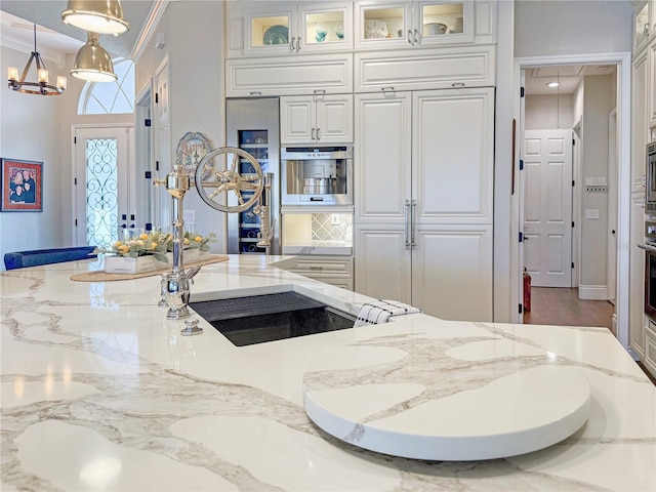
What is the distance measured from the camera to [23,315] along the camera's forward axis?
1.49 metres

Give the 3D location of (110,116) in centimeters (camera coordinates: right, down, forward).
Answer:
(-310, -184, 722)

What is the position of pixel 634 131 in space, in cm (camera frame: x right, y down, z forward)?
(235, -88, 389)

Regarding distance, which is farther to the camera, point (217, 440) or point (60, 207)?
point (60, 207)

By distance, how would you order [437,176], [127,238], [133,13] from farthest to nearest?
[133,13]
[437,176]
[127,238]

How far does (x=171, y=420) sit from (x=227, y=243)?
360cm

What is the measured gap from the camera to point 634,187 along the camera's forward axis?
3.87 metres

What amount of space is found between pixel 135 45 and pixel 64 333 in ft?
17.2

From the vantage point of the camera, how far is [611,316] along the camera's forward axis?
542 centimetres

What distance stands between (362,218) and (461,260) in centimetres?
84

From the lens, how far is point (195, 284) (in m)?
2.03

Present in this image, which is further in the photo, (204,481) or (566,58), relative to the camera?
(566,58)

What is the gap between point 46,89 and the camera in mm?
5625

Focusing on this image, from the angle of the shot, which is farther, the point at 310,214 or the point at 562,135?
the point at 562,135

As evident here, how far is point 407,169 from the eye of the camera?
3979 mm

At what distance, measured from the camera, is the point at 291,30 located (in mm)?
4098

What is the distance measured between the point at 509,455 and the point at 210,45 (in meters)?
4.25

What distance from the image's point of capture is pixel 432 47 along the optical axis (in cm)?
388

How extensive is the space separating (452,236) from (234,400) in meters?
3.31

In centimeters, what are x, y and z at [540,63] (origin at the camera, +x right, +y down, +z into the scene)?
(173, -149, 413)

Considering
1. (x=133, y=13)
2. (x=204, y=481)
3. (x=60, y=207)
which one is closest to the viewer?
(x=204, y=481)

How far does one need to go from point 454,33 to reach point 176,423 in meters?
3.85

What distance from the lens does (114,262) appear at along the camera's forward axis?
2.33 metres
